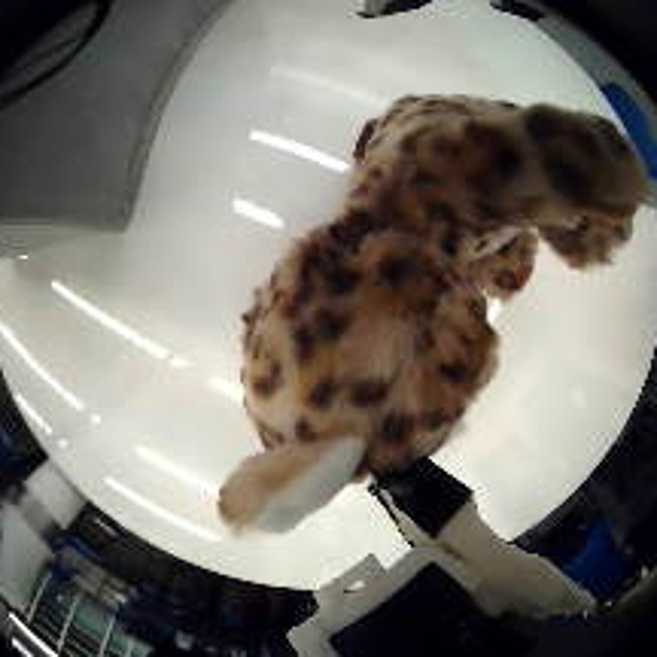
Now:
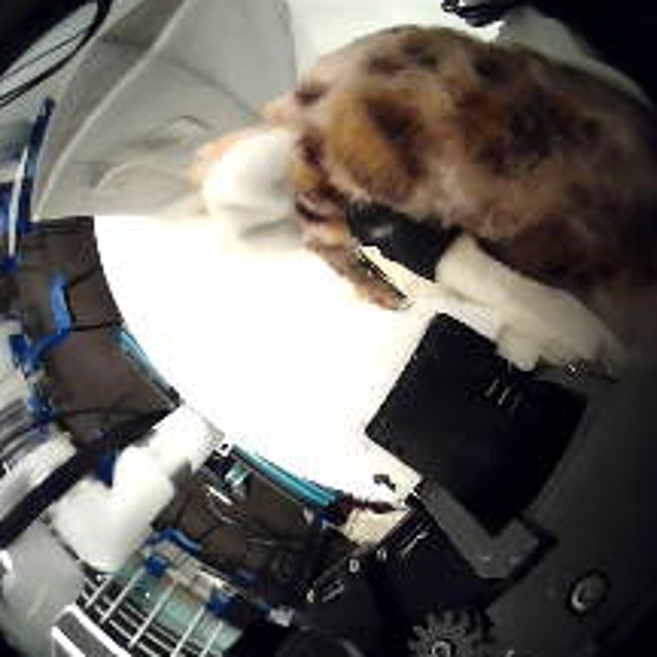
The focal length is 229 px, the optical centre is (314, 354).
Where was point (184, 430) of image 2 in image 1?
[51, 491]
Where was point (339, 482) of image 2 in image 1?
[196, 562]
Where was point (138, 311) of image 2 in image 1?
[6, 356]
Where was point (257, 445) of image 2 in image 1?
[116, 518]
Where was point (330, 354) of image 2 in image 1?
[162, 475]
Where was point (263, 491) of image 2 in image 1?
hidden
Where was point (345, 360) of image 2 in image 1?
[177, 484]
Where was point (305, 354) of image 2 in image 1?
[139, 467]
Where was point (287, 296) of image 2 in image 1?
[113, 410]
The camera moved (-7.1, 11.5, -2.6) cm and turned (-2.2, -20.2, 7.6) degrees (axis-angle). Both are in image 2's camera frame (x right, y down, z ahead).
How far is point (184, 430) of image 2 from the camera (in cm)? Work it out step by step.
Match in image 1: (51, 491)
Lens distortion: too large to triangulate
Estimated depth ≈ 30.9 cm
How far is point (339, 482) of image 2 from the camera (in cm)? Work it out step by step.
Match in image 1: (196, 562)
Lens distortion: too large to triangulate
Estimated depth ≈ 29.7 cm
